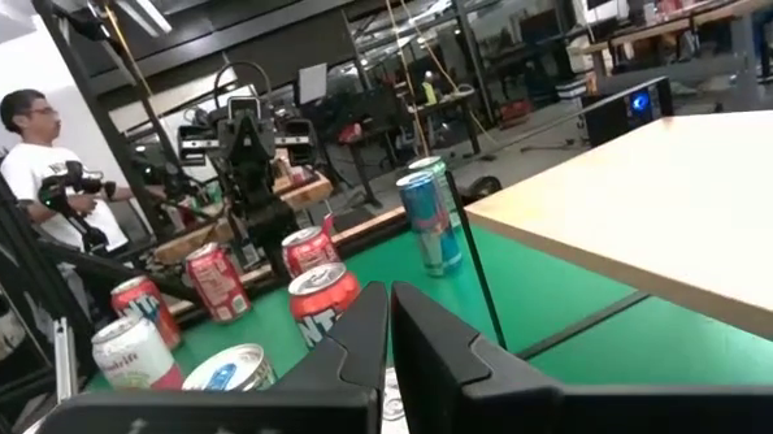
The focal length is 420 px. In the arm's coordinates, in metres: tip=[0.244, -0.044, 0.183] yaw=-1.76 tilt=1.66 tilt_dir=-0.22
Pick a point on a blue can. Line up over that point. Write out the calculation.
Blue can: pixel (418, 189)
Going straight down, the gripper lands: below the image
Error right in the image ~ 0.049 m
Error up in the image ~ 0.426 m
Image right, in the arm's axes = (cos(yaw), sin(yaw)) = (cos(-1.76), sin(-1.76)) = (-0.188, -0.982)
Image up, in the arm's axes = (-sin(yaw), cos(yaw)) = (0.982, -0.188)
Move = error right * image right + error up * image up = 0.049 * (-0.188, -0.982) + 0.426 * (0.982, -0.188) = (0.409, -0.128) m
Goal = tip + move = (0.244, -0.044) + (0.409, -0.128) = (0.653, -0.172) m
Length of the move = sqrt(0.409**2 + (-0.128)**2) = 0.429 m
Lined up to begin with (within 0.02 m)? 0.429 >= 0.02, so no
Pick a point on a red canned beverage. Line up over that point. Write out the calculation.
Red canned beverage: pixel (309, 252)
Going straight down, the gripper lands: below the image
Error right in the image ~ -0.101 m
Error up in the image ~ 0.382 m
Image right, in the arm's axes = (cos(yaw), sin(yaw)) = (cos(-1.76), sin(-1.76)) = (-0.188, -0.982)
Image up, in the arm's axes = (-sin(yaw), cos(yaw)) = (0.982, -0.188)
Move = error right * image right + error up * image up = -0.101 * (-0.188, -0.982) + 0.382 * (0.982, -0.188) = (0.394, 0.027) m
Goal = tip + move = (0.244, -0.044) + (0.394, 0.027) = (0.638, -0.017) m
Length of the move = sqrt(0.394**2 + 0.027**2) = 0.395 m
Lined up to begin with (within 0.02 m)? 0.395 >= 0.02, so no
